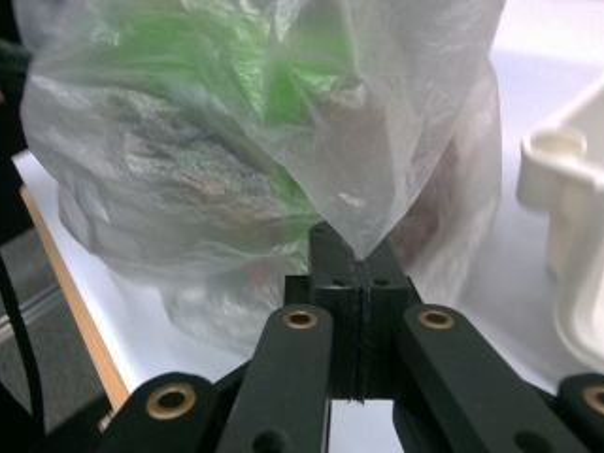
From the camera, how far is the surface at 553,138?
About 13.8 centimeters from the camera.
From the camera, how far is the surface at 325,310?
About 7.9 centimeters from the camera.
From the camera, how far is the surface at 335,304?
About 7.9 centimeters from the camera.
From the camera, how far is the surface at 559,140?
About 13.7 centimeters from the camera.
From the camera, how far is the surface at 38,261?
About 136.9 centimeters from the camera.
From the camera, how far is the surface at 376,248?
About 9.8 centimeters from the camera.
